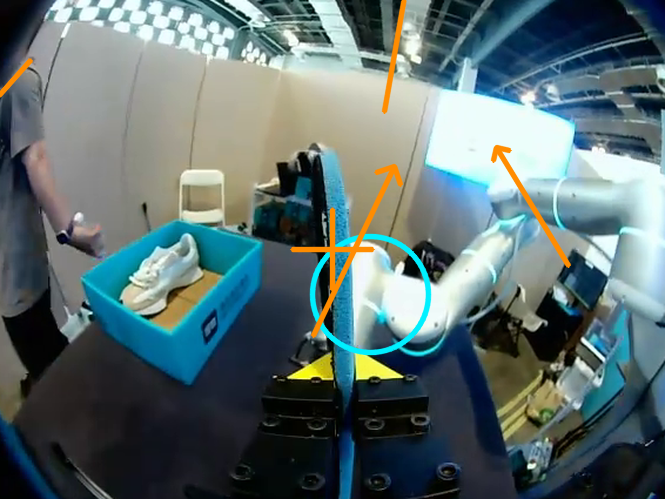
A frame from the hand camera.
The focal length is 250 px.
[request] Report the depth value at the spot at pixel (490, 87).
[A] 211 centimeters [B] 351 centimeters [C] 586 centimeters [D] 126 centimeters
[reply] [B] 351 centimeters
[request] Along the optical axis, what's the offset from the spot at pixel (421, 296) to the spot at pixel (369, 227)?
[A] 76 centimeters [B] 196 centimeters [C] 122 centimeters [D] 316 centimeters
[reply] [B] 196 centimeters
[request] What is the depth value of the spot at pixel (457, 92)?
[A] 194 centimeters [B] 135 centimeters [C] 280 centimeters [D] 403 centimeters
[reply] [B] 135 centimeters
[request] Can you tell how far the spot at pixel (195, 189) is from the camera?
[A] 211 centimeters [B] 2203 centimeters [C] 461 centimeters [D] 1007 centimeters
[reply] [A] 211 centimeters
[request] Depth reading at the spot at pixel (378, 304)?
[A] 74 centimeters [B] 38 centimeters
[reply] [B] 38 centimeters
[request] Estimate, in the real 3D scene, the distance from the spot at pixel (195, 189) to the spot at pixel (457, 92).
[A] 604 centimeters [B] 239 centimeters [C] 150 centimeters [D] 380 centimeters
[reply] [B] 239 centimeters
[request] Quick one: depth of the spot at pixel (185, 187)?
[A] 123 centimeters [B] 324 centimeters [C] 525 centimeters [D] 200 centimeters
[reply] [D] 200 centimeters
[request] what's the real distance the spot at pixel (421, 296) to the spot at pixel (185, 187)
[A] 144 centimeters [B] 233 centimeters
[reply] [B] 233 centimeters
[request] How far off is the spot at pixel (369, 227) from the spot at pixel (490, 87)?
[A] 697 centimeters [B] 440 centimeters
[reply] [B] 440 centimeters
